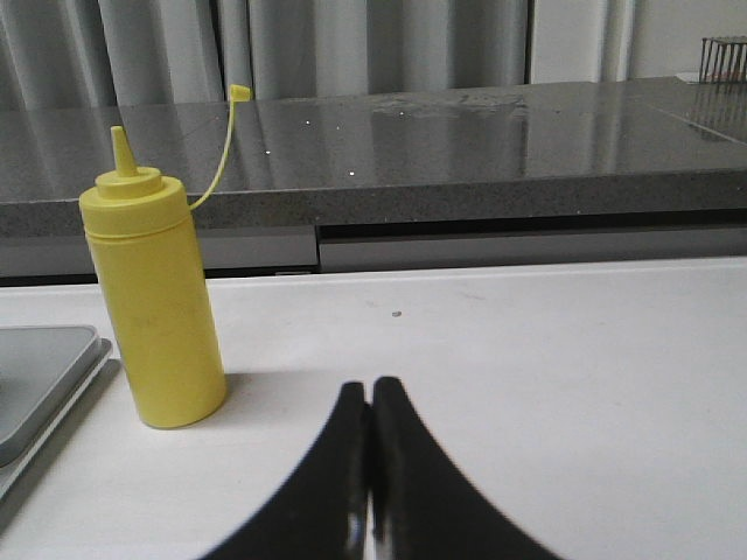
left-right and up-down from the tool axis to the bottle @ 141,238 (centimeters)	13.8 left, 3.2 down
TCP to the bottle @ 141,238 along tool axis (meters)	0.223
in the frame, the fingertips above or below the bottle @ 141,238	below
